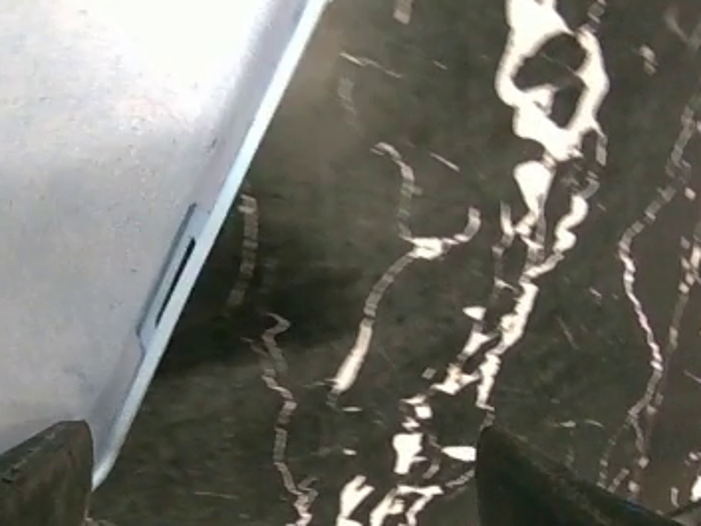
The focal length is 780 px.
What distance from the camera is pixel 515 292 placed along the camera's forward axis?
0.19 meters

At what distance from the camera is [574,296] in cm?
19.9

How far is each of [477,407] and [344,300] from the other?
0.06 meters

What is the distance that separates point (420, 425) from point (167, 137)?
0.10 m

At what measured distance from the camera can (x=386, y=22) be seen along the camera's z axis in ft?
0.46

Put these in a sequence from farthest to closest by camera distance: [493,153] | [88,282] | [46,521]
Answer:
[493,153] → [88,282] → [46,521]

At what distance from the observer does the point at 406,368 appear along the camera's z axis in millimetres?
185

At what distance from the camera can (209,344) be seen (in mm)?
157

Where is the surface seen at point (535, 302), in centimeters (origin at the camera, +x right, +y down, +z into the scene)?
(4.5, 1.0, 19.3)

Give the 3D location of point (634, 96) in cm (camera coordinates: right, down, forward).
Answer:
(6.0, -3.5, 17.4)

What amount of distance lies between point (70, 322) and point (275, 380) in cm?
4.8

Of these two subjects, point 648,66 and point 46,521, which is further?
point 648,66

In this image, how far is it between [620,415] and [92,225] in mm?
171

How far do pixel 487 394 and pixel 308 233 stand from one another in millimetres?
77

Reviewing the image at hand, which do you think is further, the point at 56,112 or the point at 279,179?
the point at 279,179

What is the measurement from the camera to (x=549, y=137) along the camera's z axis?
17.0 cm

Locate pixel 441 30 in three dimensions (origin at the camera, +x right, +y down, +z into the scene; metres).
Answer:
(0.016, -0.041, 0.146)

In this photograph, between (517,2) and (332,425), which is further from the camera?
(332,425)

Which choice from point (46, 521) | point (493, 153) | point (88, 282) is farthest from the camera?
point (493, 153)

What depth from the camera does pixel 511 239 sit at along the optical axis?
0.18 meters

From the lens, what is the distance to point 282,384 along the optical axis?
171 mm

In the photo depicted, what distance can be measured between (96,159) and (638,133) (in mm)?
118

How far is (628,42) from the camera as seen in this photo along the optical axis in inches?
6.55
